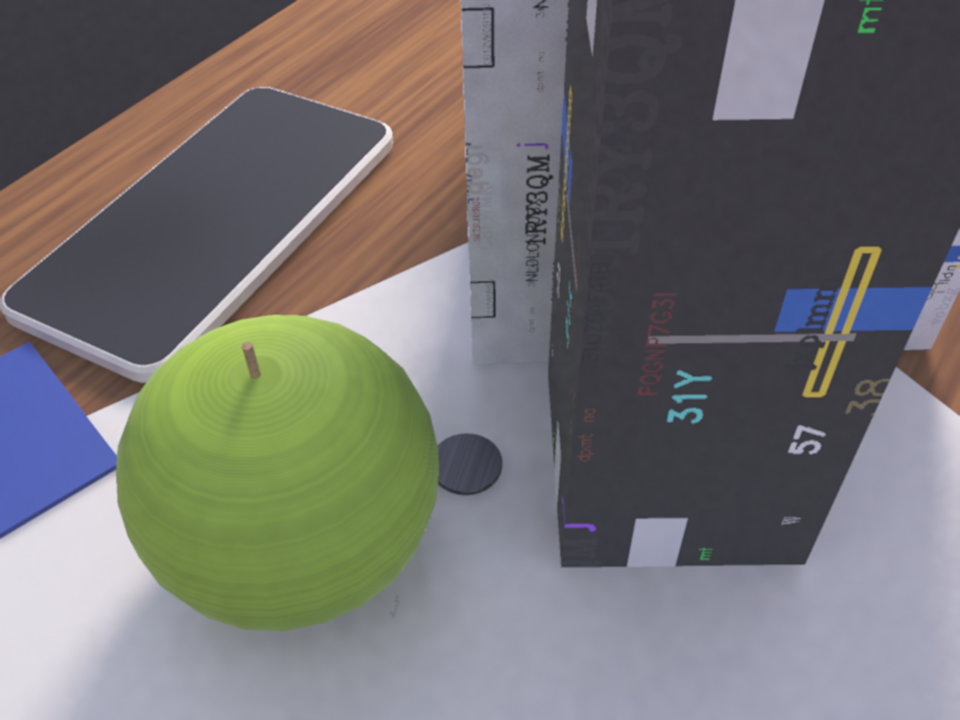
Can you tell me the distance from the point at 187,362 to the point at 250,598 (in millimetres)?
58

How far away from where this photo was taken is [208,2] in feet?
2.474

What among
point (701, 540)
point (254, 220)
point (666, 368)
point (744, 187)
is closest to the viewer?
point (744, 187)

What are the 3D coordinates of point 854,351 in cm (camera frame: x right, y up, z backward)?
(8.0, 0.2, -21.0)

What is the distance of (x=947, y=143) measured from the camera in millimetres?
170

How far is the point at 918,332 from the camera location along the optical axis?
324mm

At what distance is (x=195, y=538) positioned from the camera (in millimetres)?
219

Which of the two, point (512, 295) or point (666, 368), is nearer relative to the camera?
point (666, 368)

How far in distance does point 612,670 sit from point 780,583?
55 millimetres

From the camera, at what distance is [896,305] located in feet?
0.654

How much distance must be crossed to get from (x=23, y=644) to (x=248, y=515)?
98 millimetres

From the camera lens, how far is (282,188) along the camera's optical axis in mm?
382

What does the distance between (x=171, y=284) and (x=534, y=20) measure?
0.571 ft

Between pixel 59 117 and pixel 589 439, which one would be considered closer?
pixel 589 439

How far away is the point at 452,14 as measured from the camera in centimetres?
48.5

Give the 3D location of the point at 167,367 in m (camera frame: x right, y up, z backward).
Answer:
(-0.077, -0.002, -0.240)

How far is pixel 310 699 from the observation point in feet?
0.833
